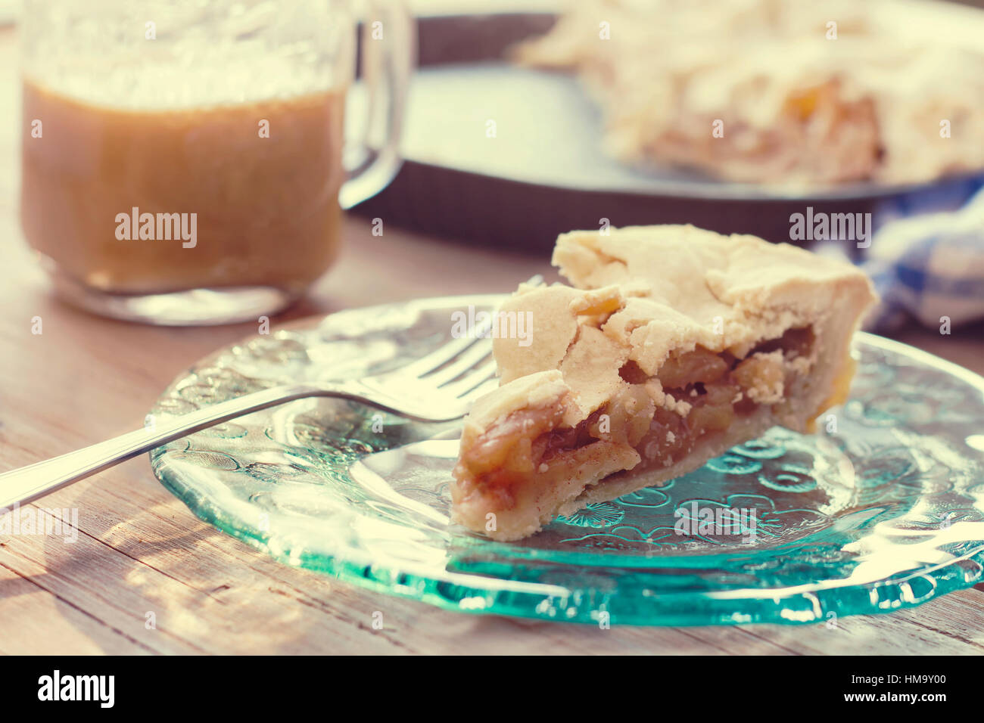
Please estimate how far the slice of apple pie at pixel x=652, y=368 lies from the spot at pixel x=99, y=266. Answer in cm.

approx 17.2 cm

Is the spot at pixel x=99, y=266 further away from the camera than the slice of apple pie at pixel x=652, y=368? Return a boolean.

True

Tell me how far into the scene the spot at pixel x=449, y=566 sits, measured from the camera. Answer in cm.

I'd say 34.5 cm.

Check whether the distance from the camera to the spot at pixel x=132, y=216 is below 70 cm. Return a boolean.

True

